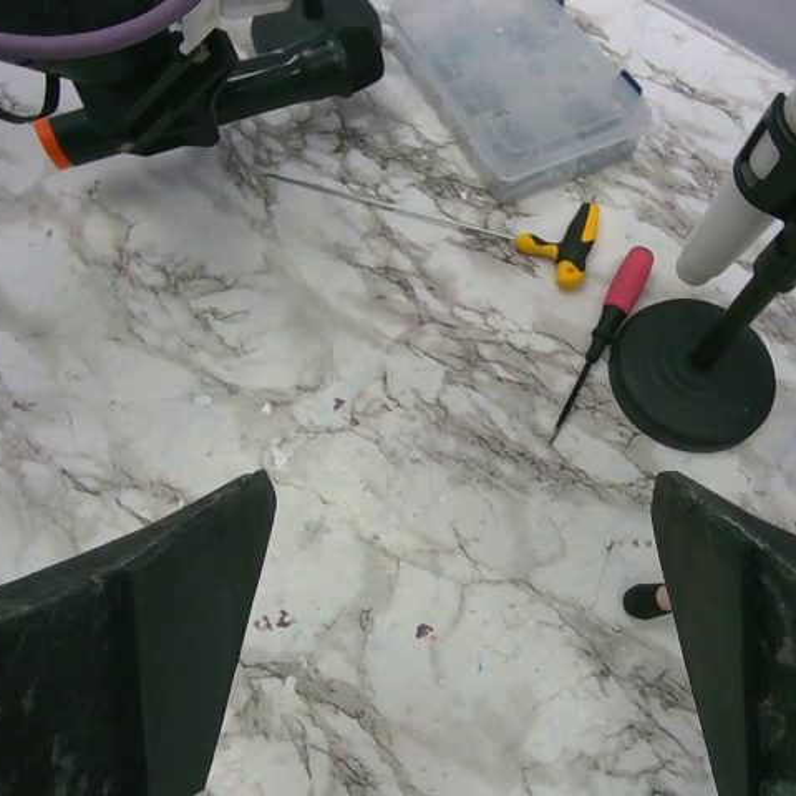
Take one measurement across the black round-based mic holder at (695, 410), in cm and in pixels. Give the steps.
True span ≈ 11.0 cm
Edge pixels: (622, 327), (760, 425)
Span in pixels = √((760 - 622)² + (425 - 327)²) = 169 px
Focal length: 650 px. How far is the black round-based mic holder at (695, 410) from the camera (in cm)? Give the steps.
Depth = focal length × true span / span in pixels = 650 × 11.0 / 169 = 42.3 cm
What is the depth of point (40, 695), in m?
0.073
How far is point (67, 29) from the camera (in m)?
0.314
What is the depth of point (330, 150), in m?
0.514
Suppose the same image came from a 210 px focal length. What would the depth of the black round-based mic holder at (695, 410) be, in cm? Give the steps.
Depth = focal length × true span / span in pixels = 210 × 11.0 / 169 = 13.7 cm
